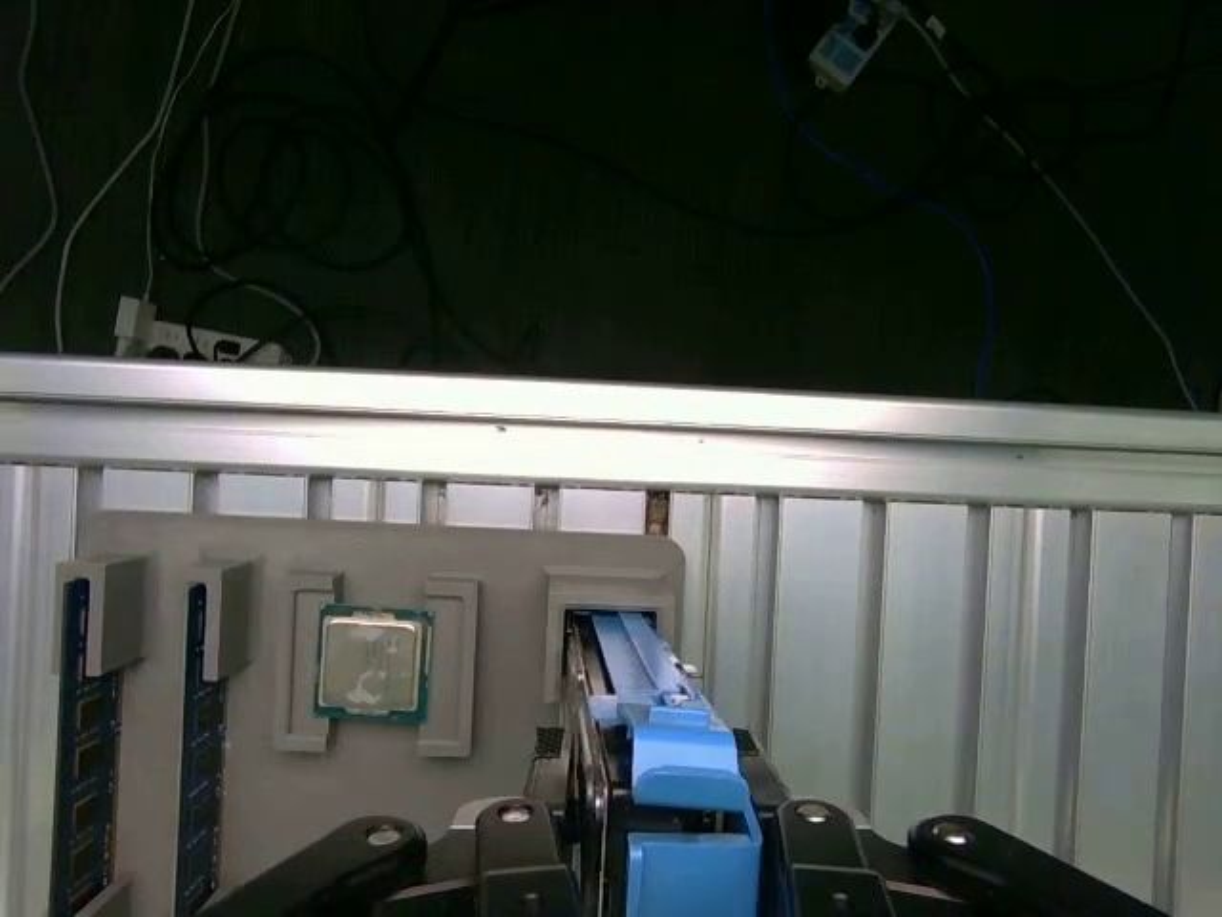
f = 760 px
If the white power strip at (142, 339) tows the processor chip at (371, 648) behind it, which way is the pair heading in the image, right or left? left
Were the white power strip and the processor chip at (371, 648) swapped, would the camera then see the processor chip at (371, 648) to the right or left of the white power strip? left
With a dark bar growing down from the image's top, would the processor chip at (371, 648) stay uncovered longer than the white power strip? yes
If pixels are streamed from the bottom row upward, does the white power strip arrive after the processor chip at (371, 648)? yes
